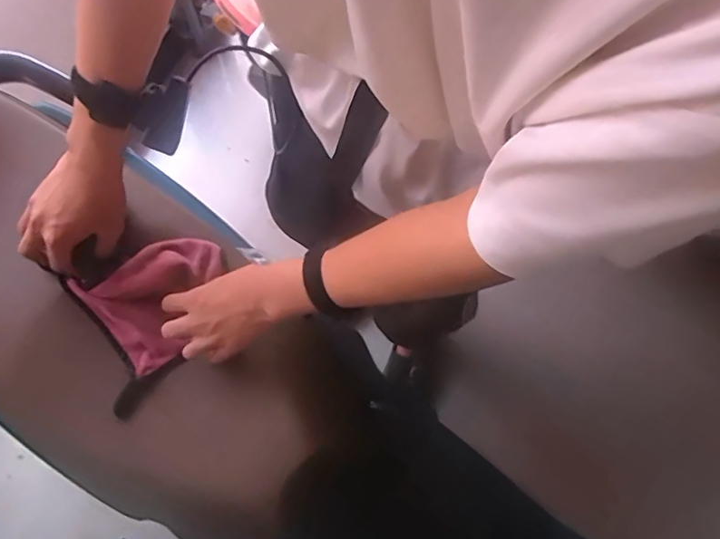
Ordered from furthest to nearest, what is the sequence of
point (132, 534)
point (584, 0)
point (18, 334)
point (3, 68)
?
1. point (132, 534)
2. point (3, 68)
3. point (18, 334)
4. point (584, 0)

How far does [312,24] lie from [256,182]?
121.7cm

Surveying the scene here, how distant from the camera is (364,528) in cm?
110.5

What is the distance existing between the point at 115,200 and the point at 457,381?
0.946m

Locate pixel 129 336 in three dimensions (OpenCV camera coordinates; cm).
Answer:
(-25.5, 7.3, 55.9)

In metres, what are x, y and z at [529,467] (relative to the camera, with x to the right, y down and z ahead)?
(0.319, 0.377, 1.037)

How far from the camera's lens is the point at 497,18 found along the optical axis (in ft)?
0.804

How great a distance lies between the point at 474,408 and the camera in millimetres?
1193

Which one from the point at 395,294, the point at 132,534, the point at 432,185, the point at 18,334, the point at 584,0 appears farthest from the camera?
the point at 132,534

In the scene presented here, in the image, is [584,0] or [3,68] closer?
[584,0]

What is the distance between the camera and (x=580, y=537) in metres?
0.893

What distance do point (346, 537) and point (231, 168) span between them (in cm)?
100.8

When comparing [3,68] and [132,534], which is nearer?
[3,68]

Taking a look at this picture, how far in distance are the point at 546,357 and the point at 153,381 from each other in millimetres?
905

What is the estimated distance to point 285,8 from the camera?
0.359m

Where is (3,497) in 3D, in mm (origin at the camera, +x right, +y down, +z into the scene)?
(-869, 553, 1230)

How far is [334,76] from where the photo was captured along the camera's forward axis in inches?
17.97

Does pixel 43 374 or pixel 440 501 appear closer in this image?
pixel 43 374

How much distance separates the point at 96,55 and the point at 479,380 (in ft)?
3.441

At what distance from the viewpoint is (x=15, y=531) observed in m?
1.215

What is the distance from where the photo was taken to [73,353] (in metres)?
0.592

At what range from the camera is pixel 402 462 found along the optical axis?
3.842ft

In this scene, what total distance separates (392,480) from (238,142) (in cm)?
99.9
